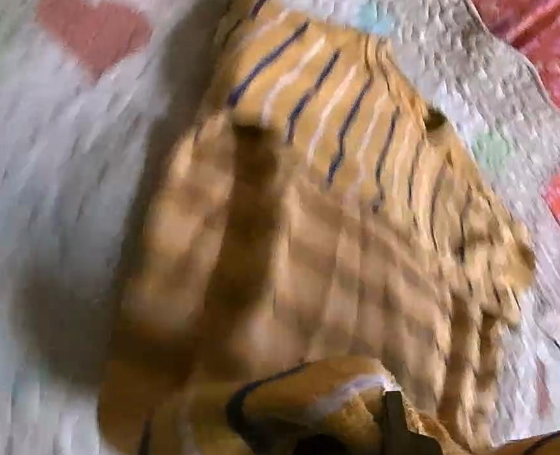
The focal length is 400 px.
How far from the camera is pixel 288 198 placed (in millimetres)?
229

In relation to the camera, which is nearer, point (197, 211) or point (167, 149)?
point (197, 211)

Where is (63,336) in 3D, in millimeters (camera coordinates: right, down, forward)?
(-106, 45, 165)

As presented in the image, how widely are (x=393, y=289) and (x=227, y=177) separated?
144 mm

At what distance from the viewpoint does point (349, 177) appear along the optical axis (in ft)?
0.939

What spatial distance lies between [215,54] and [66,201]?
0.529 feet

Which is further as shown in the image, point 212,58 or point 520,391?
point 520,391

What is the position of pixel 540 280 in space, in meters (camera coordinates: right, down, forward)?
(0.391, 0.070, 0.507)

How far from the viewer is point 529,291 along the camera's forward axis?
0.455 metres

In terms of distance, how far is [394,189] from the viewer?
31.8 cm

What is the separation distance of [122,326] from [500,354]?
0.360m

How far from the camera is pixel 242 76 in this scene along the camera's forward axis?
24.9 cm

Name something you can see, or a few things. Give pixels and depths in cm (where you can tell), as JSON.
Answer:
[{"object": "quilted bed cover", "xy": [0, 188]}, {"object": "small mustard-yellow sweater", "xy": [332, 227], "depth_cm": 25.7}]

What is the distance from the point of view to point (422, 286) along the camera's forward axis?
0.304m

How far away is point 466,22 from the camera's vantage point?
0.392 meters

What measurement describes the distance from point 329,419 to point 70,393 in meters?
0.133

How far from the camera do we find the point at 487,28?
38.4 cm

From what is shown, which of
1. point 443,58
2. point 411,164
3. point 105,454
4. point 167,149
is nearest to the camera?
point 105,454
